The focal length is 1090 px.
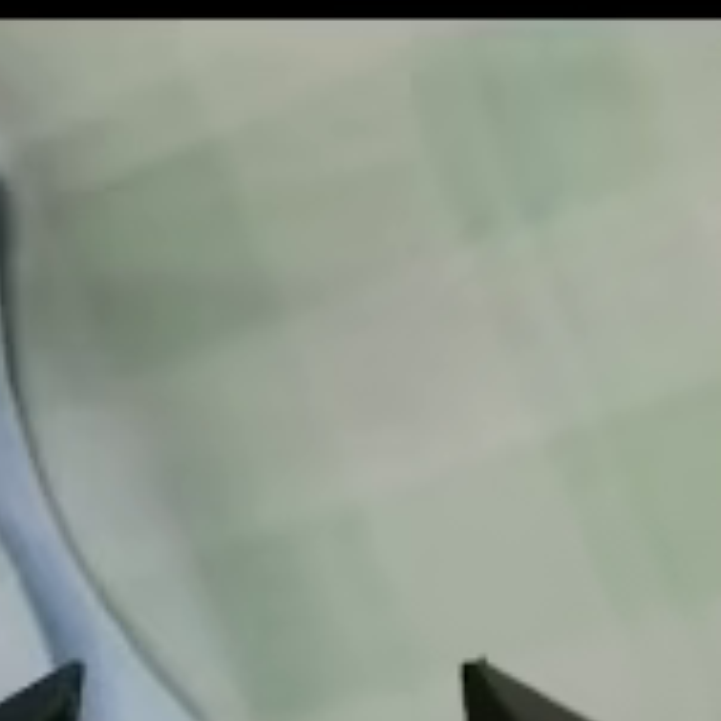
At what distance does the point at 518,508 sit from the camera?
0.781 ft

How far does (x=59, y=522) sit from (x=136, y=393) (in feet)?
0.120

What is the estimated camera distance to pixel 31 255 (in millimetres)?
254

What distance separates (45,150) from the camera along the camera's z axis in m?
0.253

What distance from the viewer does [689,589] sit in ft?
0.766

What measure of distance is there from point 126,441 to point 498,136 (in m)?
0.106

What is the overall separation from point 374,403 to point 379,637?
0.172ft

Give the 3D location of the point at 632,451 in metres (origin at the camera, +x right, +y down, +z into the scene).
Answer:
(0.057, 0.019, 0.235)

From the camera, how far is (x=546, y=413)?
0.237 meters

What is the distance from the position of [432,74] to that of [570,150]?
33 millimetres

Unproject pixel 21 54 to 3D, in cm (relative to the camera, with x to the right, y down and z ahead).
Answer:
(-7.7, -7.0, 25.3)

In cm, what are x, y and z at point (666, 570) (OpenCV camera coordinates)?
(6.4, 4.5, 23.4)

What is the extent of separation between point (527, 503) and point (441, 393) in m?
0.030

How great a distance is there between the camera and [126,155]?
250 mm

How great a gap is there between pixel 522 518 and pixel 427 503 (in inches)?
0.81

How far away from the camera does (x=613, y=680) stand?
235mm

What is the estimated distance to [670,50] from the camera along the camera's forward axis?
0.235 metres

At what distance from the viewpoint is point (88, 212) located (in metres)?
0.252
